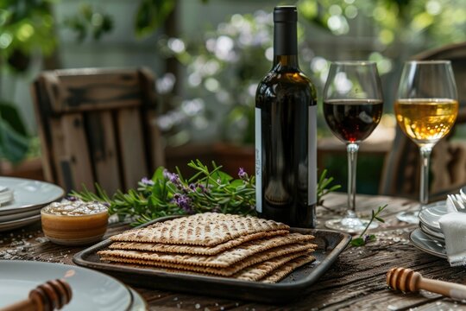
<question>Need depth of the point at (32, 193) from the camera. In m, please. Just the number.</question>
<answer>1.59</answer>
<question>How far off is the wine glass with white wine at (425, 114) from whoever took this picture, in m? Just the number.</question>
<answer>1.52</answer>
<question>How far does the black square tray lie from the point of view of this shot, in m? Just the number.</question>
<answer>1.16</answer>
